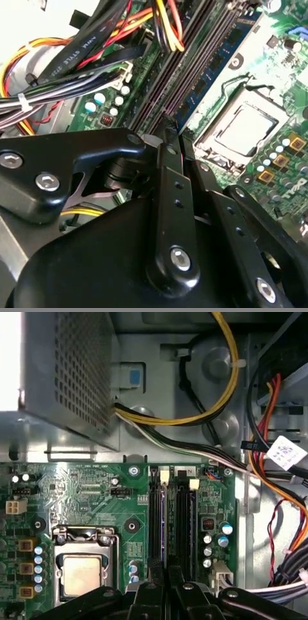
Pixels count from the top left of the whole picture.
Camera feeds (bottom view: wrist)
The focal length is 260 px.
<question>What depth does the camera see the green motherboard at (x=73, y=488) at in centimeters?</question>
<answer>20</answer>
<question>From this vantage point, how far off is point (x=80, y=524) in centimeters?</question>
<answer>20</answer>
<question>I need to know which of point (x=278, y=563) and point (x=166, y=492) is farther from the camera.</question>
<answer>point (x=278, y=563)</answer>
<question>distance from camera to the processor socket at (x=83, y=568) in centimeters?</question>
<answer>19</answer>
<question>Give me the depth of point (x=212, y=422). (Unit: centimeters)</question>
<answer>21</answer>
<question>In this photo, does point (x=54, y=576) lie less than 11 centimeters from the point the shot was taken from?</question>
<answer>nope</answer>
